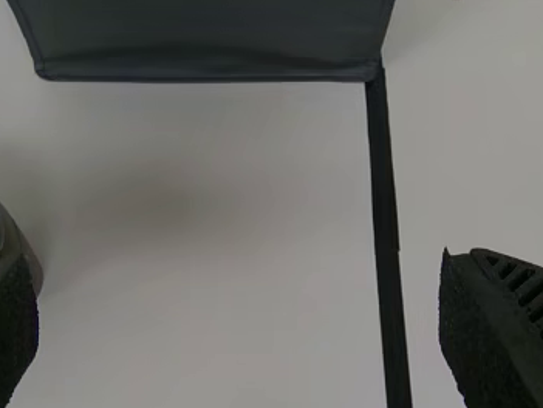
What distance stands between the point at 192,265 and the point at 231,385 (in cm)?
9.5

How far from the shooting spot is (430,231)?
0.475 metres

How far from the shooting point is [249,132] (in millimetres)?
512

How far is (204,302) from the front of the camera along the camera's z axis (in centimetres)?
44.3

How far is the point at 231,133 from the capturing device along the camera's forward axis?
1.676 ft

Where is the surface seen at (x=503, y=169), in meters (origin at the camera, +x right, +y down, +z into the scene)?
(0.193, -0.029, 0.503)

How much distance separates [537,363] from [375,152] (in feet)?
1.425

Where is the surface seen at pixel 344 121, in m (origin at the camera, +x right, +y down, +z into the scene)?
(0.062, -0.070, 0.520)

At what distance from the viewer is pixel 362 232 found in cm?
47.3

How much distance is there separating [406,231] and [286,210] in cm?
9.5

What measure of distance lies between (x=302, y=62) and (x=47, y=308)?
0.933ft

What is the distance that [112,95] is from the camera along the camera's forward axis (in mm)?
526

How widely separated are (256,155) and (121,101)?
0.126m

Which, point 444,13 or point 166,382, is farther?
point 444,13

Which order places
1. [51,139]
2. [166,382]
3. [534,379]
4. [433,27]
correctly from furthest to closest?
[433,27], [51,139], [166,382], [534,379]

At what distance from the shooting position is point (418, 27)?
572 millimetres

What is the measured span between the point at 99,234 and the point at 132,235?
0.081 feet

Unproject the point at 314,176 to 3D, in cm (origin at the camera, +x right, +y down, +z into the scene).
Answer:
(3.5, -2.2, 49.4)

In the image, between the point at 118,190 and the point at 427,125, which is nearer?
the point at 118,190

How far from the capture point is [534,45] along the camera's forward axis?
22.33 inches

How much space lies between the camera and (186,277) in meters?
0.451

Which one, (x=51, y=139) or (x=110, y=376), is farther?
(x=51, y=139)

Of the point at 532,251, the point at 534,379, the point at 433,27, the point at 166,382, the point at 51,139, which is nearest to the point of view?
the point at 534,379
